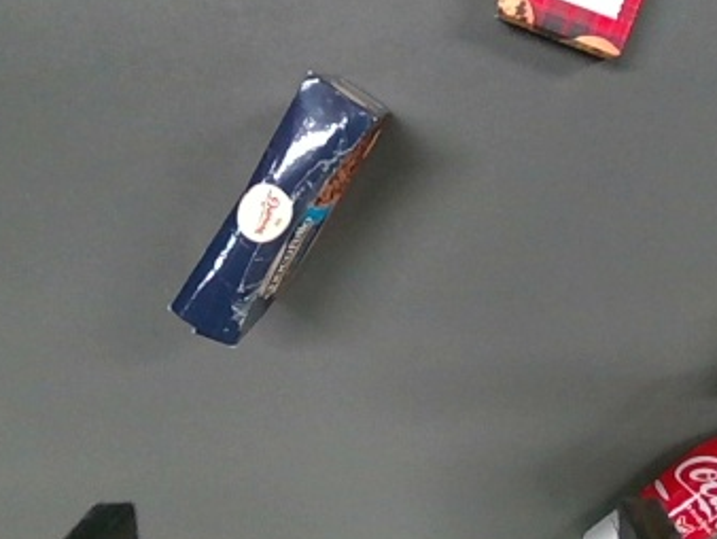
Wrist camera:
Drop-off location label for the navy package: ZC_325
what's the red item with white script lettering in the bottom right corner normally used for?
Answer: Holding a soft drink
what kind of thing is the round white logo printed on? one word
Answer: Box
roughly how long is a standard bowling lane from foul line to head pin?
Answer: It's about 60 feet, or roughly 18.3 metres.
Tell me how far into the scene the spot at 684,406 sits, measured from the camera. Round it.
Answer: 22 inches
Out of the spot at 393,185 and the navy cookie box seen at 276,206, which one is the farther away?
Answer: The spot at 393,185
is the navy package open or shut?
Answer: It looks shut
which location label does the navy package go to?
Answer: The navy package goes to ZC_325.
